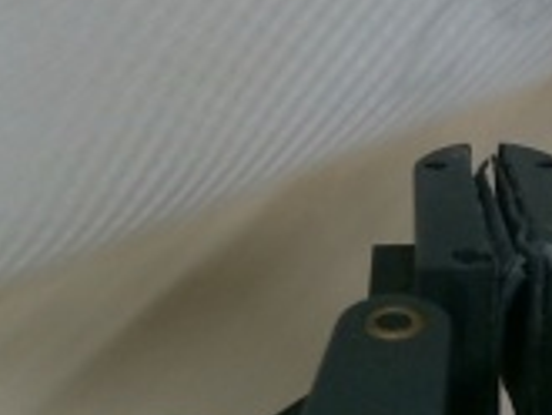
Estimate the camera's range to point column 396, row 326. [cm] 7.0 cm
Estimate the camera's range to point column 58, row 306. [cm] 15.3 cm
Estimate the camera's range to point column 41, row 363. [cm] 15.0 cm
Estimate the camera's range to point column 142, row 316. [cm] 15.1 cm
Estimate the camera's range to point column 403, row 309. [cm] 7.0 cm
